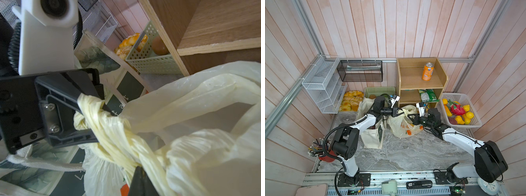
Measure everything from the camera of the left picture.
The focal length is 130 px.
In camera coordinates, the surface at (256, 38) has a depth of 10.6cm.
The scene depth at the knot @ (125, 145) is 8.4cm.
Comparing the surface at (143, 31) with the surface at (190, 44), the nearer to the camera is the surface at (190, 44).
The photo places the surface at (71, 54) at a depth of 14.6cm.
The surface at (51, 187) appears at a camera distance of 25.2cm.
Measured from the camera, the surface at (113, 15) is 67.3cm away.
